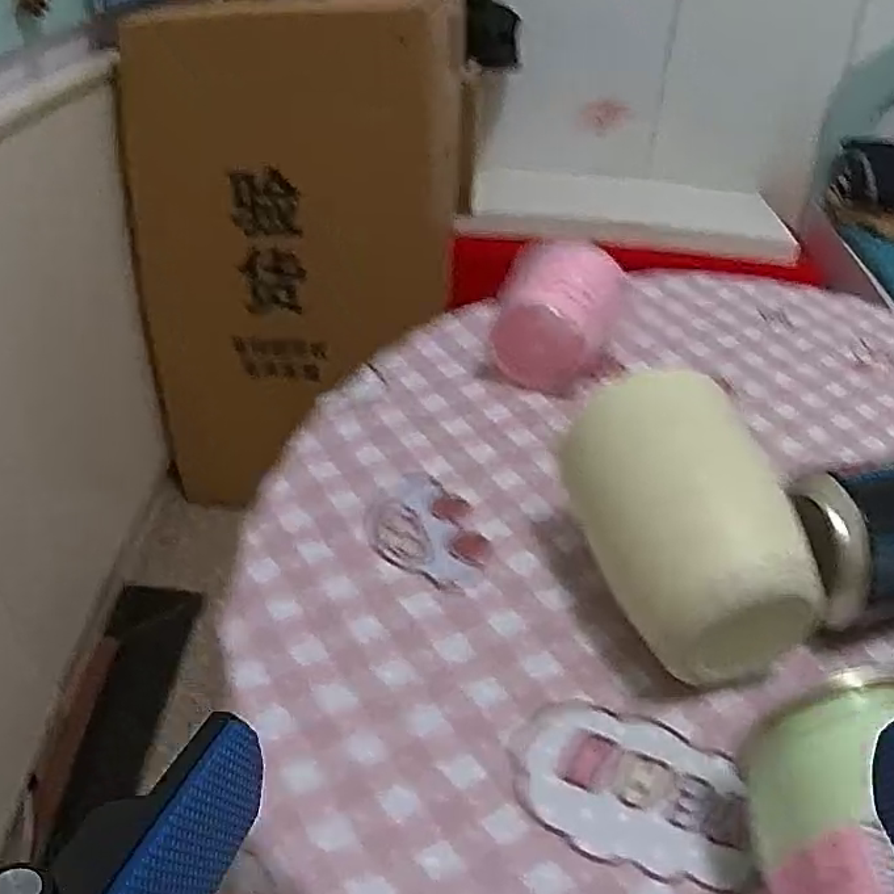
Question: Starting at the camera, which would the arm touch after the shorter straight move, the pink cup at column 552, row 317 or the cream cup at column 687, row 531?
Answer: the cream cup

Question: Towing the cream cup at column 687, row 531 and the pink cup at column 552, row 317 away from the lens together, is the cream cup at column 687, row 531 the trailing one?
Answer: yes

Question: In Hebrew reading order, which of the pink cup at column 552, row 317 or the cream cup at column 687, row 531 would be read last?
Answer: the pink cup

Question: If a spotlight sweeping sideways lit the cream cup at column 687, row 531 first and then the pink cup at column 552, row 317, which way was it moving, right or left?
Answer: left

